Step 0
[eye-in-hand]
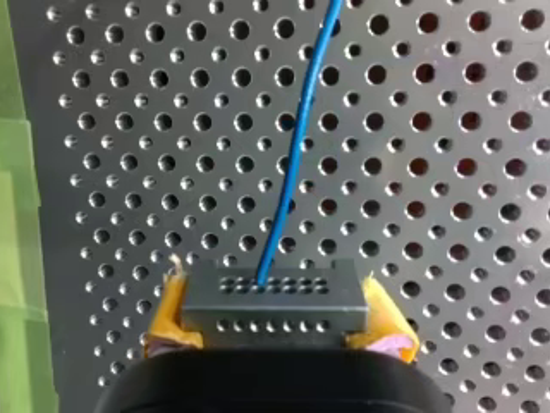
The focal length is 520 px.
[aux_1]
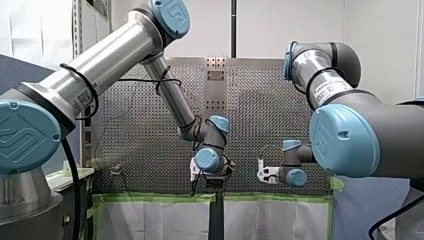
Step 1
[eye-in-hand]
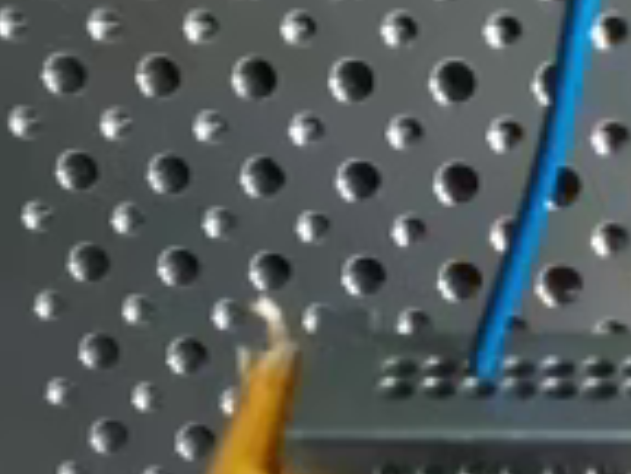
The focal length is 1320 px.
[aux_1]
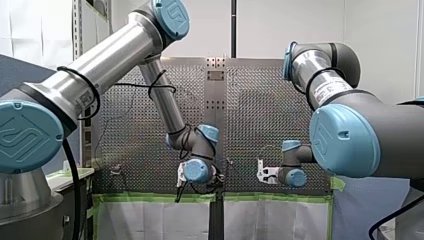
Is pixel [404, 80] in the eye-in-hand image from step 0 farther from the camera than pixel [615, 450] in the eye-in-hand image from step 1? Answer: yes
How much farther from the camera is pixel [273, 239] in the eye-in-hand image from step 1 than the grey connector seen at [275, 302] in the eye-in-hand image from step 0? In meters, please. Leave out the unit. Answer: 0.161
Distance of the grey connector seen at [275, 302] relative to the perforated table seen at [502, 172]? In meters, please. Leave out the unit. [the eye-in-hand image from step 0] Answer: 0.160
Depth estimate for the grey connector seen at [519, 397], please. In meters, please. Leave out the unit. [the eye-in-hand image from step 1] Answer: 0.112
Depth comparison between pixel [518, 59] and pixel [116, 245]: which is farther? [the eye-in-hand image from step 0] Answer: pixel [116, 245]
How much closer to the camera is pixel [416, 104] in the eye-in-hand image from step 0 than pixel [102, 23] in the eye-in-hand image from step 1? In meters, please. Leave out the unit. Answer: 0.042
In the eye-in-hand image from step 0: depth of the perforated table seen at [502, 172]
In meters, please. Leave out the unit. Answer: 0.229
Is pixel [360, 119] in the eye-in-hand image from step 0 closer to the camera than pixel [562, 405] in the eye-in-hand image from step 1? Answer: no
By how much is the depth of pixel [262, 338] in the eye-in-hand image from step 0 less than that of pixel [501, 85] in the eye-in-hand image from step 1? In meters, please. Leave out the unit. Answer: 0.134
